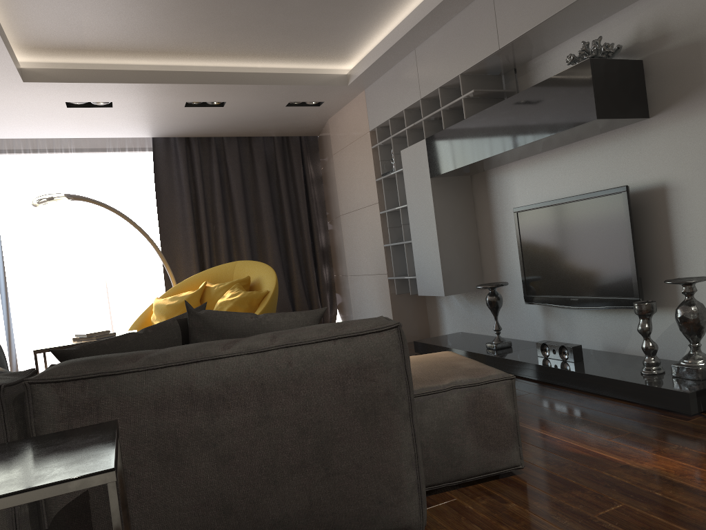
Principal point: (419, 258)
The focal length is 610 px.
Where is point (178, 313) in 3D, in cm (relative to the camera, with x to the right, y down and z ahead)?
(-217, 49, 547)

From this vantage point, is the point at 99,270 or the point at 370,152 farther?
the point at 99,270

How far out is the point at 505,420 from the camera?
7.42 feet

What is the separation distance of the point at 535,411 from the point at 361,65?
351 centimetres

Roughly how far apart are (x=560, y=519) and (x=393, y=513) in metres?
0.53

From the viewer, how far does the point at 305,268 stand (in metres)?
7.85

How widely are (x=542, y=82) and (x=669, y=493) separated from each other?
2.36m

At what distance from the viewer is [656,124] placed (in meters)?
3.30

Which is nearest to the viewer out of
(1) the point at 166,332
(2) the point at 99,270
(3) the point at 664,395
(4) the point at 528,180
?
(1) the point at 166,332

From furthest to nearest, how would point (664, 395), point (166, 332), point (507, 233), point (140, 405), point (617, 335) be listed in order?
point (507, 233), point (617, 335), point (664, 395), point (166, 332), point (140, 405)

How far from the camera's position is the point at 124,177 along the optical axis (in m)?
7.08

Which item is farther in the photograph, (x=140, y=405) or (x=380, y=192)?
(x=380, y=192)

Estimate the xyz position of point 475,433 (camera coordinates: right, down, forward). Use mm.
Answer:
(203, 638, 2215)

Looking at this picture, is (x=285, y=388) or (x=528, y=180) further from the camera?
(x=528, y=180)

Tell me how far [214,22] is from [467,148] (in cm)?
203

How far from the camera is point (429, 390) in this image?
220 centimetres

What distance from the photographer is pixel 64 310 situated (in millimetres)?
6636

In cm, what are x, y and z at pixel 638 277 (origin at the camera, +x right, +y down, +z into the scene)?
(121, 10, 336)

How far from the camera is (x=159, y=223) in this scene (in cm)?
687

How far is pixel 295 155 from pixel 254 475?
6.41 metres

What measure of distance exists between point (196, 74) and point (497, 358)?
341 cm

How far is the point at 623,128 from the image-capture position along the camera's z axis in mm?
3512

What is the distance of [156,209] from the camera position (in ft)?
23.6
